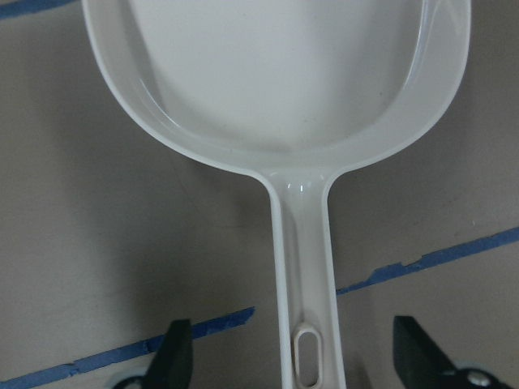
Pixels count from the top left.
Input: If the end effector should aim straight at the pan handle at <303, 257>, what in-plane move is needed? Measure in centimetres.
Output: right 1.1 cm and up 1.6 cm
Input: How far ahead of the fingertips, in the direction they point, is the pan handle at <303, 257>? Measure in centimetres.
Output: 5.8 cm
